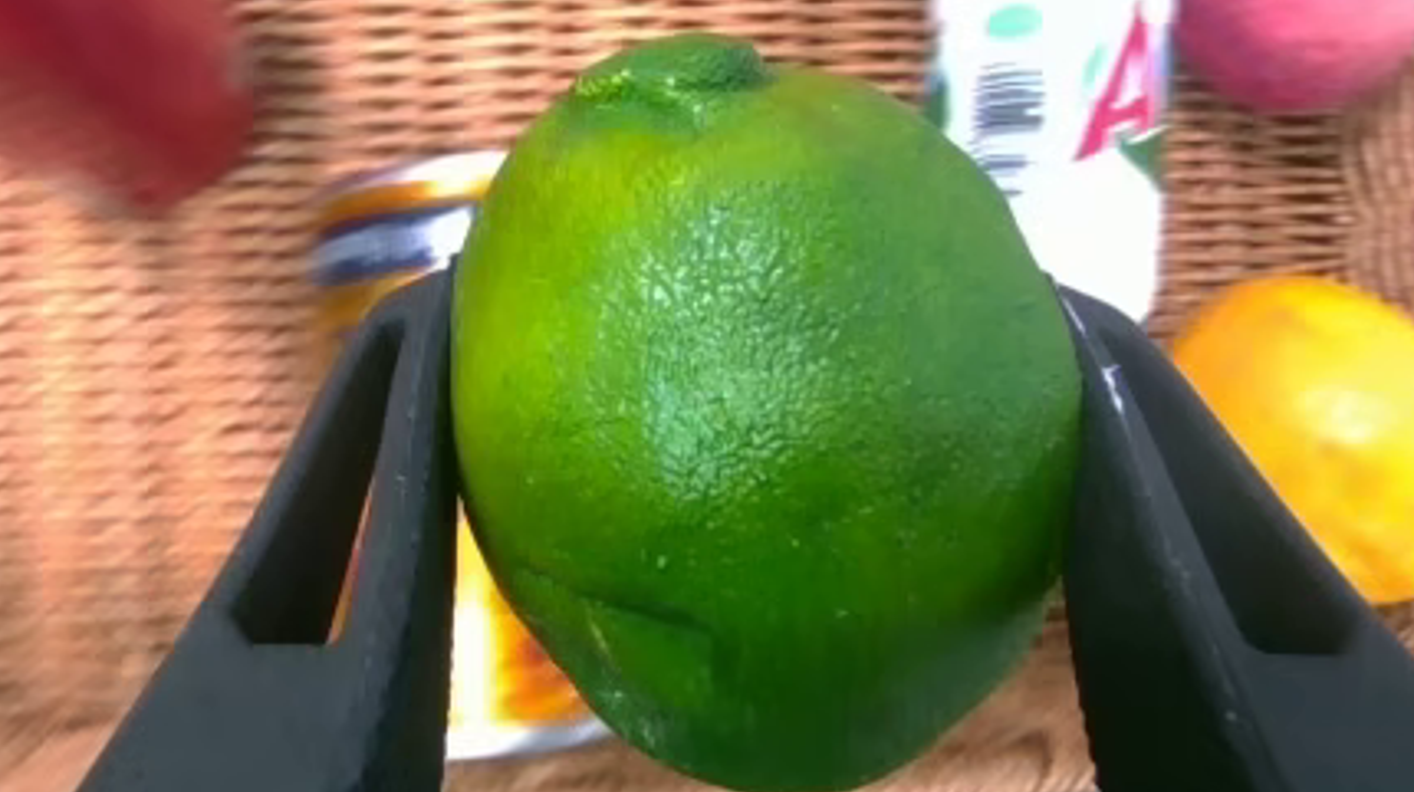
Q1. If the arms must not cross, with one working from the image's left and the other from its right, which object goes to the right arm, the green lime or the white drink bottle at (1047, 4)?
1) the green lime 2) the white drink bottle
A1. 2

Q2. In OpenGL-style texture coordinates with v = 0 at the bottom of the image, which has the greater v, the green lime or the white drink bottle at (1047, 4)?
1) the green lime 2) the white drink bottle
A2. 2

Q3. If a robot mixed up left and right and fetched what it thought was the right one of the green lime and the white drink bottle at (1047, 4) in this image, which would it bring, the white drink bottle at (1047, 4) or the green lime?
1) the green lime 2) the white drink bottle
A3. 1

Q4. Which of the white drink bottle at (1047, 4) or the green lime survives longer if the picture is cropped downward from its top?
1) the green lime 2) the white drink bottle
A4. 1

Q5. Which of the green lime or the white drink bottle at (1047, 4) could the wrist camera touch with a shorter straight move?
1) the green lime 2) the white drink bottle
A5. 1

